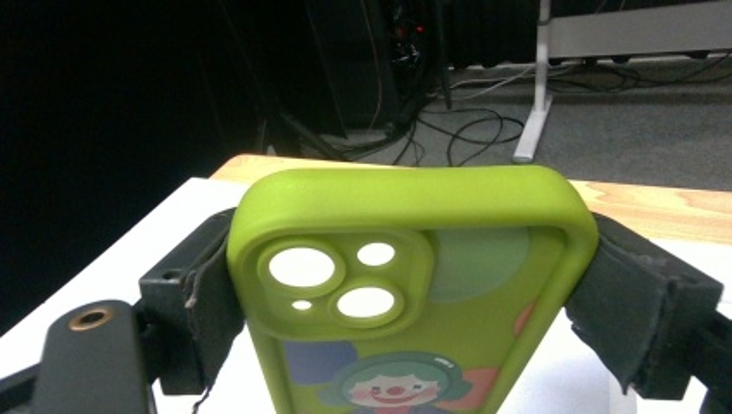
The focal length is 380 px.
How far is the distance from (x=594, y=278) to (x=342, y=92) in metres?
1.615

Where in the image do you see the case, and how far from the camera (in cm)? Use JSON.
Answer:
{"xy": [406, 285], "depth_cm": 7.8}

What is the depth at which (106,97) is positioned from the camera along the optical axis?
1035 mm

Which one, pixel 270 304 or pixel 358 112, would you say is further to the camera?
pixel 358 112

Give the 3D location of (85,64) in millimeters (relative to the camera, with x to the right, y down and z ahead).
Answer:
(-737, -373, 980)

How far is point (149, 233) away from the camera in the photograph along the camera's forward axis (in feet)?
1.656

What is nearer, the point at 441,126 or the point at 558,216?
the point at 558,216

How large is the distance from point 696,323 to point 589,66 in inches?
85.77

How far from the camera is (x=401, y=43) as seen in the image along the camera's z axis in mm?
1749

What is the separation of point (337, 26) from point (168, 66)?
0.602 meters

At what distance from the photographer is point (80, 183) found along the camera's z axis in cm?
98.1

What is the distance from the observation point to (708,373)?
6.2 centimetres

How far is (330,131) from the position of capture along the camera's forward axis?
1603 mm

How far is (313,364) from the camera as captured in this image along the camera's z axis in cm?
9.6

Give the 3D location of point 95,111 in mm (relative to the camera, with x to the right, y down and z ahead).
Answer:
(-731, -258, 1011)

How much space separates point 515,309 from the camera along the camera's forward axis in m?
0.086

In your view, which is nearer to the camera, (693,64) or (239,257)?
(239,257)

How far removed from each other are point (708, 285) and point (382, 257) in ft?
0.181
